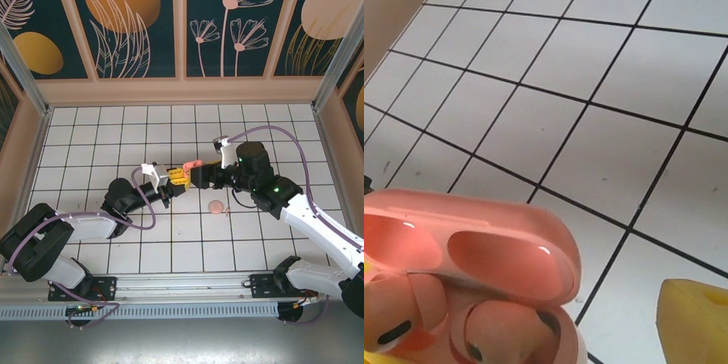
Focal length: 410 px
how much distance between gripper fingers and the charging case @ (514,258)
Approximately 12 mm

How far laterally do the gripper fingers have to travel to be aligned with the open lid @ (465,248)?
9 mm left

